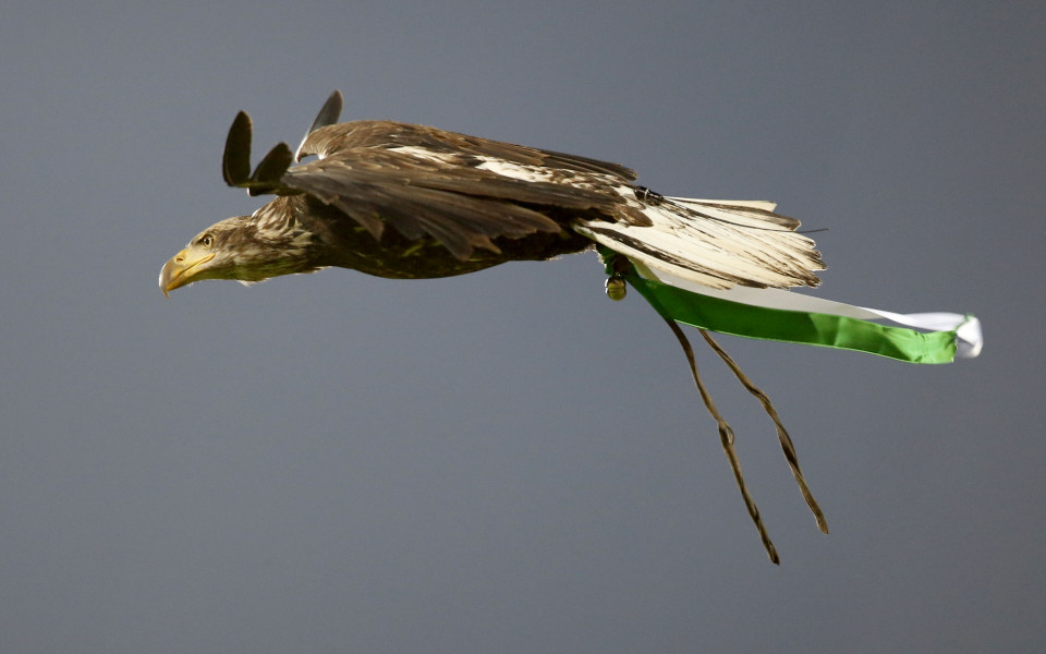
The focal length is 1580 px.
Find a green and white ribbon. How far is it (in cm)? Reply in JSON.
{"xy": [807, 321], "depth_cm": 169.7}
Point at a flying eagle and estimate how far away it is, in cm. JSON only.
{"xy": [491, 222], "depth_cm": 150.9}
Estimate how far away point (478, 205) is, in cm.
152.1
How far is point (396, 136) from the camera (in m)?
1.678
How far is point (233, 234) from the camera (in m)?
1.668
